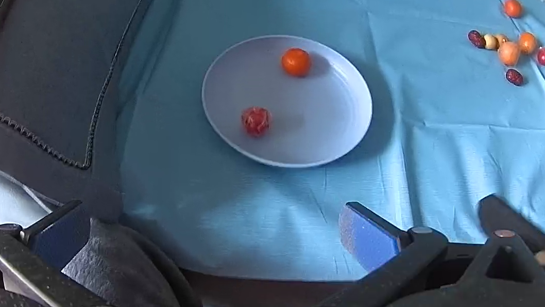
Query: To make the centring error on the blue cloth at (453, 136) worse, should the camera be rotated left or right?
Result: left
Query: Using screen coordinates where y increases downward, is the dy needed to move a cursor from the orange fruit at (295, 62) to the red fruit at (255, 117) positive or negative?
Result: positive
